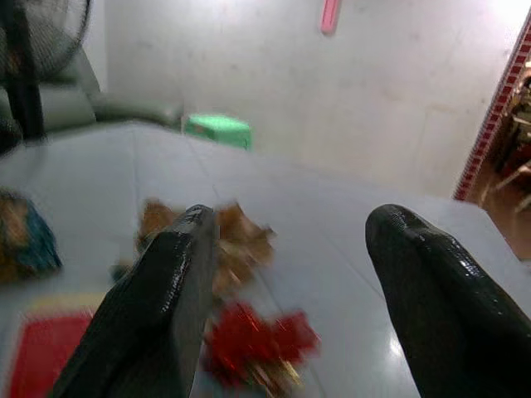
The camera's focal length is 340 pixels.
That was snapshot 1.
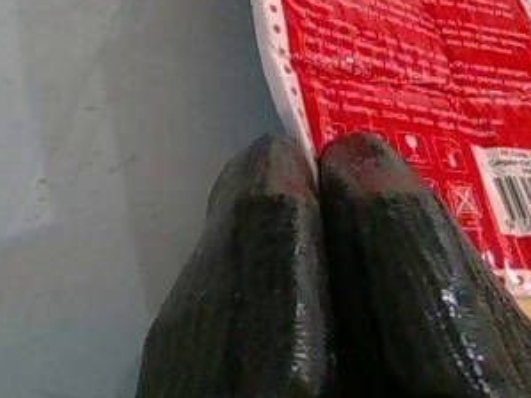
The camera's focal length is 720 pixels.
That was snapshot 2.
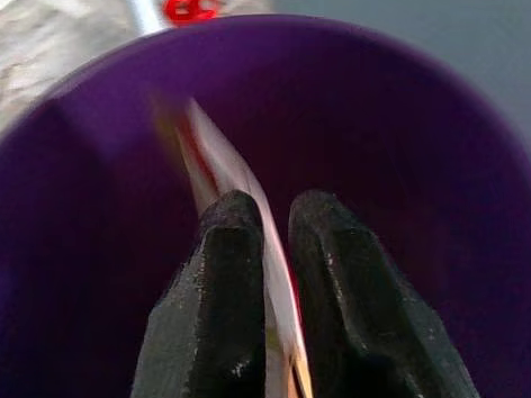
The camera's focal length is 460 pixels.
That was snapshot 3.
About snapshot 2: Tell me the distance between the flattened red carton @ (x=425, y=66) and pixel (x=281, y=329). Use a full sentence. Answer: The real-world distance between the flattened red carton @ (x=425, y=66) and pixel (x=281, y=329) is approximately 85 mm.
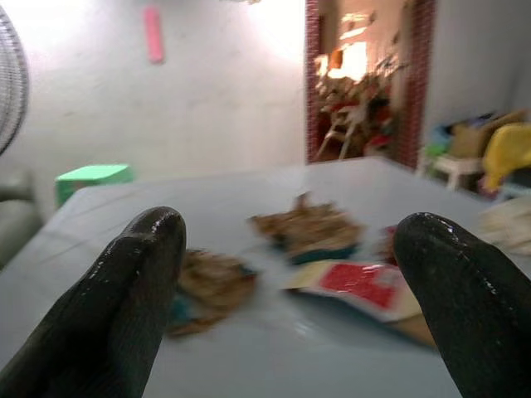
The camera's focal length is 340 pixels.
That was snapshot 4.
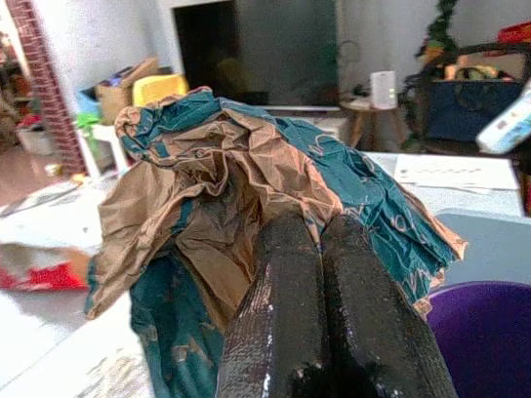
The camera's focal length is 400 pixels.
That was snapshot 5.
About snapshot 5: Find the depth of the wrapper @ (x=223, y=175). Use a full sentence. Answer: The camera's distance to the wrapper @ (x=223, y=175) comes out to 114 mm.
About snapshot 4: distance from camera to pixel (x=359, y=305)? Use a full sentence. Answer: Judging by eye, pixel (x=359, y=305) is 310 mm from the camera.
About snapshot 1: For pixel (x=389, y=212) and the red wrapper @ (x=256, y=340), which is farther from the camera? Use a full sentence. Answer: Measured from the camera, the farther of pixel (x=389, y=212) and the red wrapper @ (x=256, y=340) is the red wrapper @ (x=256, y=340).
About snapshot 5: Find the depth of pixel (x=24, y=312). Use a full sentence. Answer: Along the camera's viewing axis, pixel (x=24, y=312) is 369 mm out.
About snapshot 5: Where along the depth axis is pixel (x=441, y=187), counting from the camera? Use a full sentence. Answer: Seen from the camera, pixel (x=441, y=187) lies at a depth of 1046 mm.
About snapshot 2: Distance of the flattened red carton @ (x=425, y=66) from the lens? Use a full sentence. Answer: The camera sees the flattened red carton @ (x=425, y=66) at a depth of 135 mm.
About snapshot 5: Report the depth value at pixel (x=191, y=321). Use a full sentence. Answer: The distance between the lens and pixel (x=191, y=321) is 116 mm.
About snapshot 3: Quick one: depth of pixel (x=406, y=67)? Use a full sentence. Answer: Relative to the camera, pixel (x=406, y=67) sits at a depth of 261 mm.
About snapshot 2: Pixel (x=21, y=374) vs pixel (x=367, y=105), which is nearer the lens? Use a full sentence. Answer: Of the two, pixel (x=21, y=374) and pixel (x=367, y=105), the one nearest the camera is pixel (x=21, y=374).
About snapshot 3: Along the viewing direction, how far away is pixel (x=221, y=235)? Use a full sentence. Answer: The depth at pixel (x=221, y=235) is 75 mm.
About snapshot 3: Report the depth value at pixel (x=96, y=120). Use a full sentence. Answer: The distance between the lens and pixel (x=96, y=120) is 266 mm.
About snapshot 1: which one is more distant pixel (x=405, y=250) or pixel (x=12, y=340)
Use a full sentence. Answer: Measured from the camera, the farther of pixel (x=405, y=250) and pixel (x=12, y=340) is pixel (x=12, y=340).
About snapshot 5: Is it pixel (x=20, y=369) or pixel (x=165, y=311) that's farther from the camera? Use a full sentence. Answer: Of pixel (x=20, y=369) and pixel (x=165, y=311), the one sitting further away is pixel (x=20, y=369).
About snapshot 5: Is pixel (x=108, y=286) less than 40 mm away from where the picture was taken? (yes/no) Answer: no
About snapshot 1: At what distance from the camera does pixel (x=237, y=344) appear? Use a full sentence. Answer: The z-distance from the camera to pixel (x=237, y=344) is 203 mm.
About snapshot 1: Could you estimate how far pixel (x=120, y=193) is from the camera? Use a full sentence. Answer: The range from the camera to pixel (x=120, y=193) is 455 mm.
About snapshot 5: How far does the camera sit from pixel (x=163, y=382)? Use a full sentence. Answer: The camera's distance to pixel (x=163, y=382) comes out to 108 mm.
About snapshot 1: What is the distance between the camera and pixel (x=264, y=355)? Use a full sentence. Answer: The camera's distance to pixel (x=264, y=355) comes out to 202 mm.
